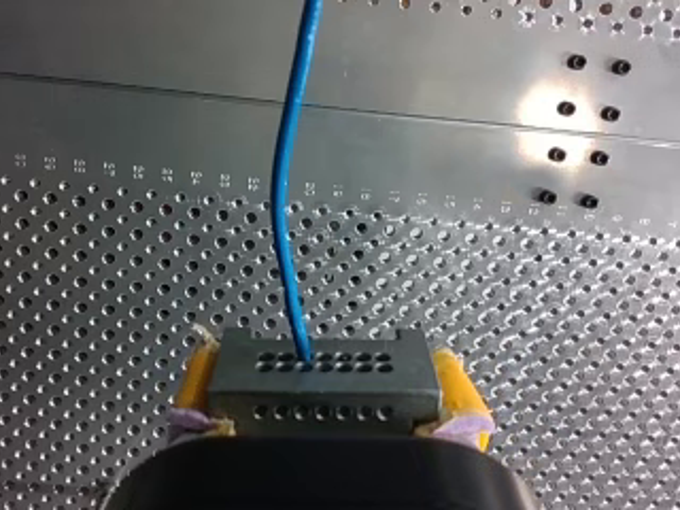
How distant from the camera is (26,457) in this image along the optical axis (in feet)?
1.642

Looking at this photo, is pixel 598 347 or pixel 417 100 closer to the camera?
pixel 417 100

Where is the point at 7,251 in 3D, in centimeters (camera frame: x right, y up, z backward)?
(-23.8, 0.2, -45.3)

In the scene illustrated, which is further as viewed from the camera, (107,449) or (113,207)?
(107,449)

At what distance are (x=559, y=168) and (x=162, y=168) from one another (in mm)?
276

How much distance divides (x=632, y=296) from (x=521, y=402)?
0.376 feet

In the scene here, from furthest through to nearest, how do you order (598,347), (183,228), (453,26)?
(598,347) → (183,228) → (453,26)

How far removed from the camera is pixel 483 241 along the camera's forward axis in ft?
1.527

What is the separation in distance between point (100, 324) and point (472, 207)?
286 millimetres

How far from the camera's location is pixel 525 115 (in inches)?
17.38

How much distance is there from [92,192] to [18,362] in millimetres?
150

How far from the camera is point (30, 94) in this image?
1.390 ft

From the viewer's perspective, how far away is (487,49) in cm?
42.9

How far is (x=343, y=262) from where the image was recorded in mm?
466

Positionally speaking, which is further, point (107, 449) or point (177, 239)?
point (107, 449)

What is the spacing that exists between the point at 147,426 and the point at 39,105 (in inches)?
9.86

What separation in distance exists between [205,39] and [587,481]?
1.472ft

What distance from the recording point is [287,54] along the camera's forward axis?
0.424 metres

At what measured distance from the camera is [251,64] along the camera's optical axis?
1.394 ft

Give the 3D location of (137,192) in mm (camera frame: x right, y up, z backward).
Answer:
(-142, 44, -445)

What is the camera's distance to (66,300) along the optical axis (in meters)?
0.465

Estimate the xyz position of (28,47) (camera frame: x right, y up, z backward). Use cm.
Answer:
(-20.3, 13.5, -41.6)

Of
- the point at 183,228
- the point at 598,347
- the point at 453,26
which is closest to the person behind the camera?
the point at 453,26
